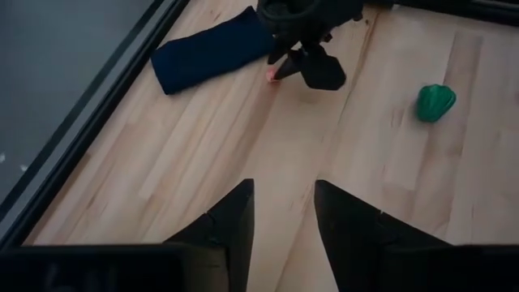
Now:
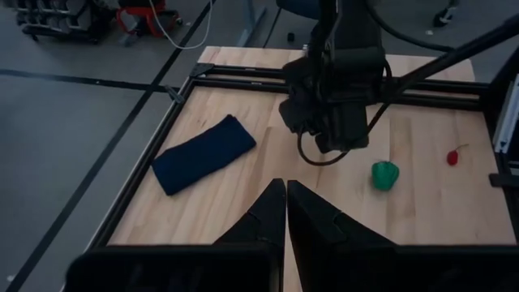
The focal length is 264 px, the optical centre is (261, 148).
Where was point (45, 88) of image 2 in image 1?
out of view
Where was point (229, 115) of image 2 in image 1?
[249, 8]
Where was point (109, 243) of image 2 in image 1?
[96, 138]
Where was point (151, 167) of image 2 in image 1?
[150, 59]
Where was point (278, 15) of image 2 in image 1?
out of view
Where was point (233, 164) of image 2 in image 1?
[246, 67]
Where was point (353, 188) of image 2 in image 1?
[390, 114]
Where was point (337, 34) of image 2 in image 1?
moved
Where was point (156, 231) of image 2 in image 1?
[150, 132]
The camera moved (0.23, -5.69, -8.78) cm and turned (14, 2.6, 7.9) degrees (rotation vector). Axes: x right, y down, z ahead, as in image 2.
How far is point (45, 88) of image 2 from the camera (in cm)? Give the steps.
Match in image 1: out of view, so can't triangulate
Depth by eye: about 238.5 cm
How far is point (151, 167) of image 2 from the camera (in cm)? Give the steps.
Match in image 1: (150, 59)
Lens distortion: small
With the camera's turn undone = (150, 59) rotated by (-14, -2.6, -7.9) degrees = (134, 142)
Shift in y = 142 - 167 = -25 px
Pixels from centre = 142 - 148 = -6 px
Depth = (focal length * move down - pixels from centre * move ahead) / shift = (264 * (-5.69) - (-6) * (-8.78)) / (-25) = (-1502.16 - 52.68) / (-25) = -1554.84 / (-25) = 62.2 cm
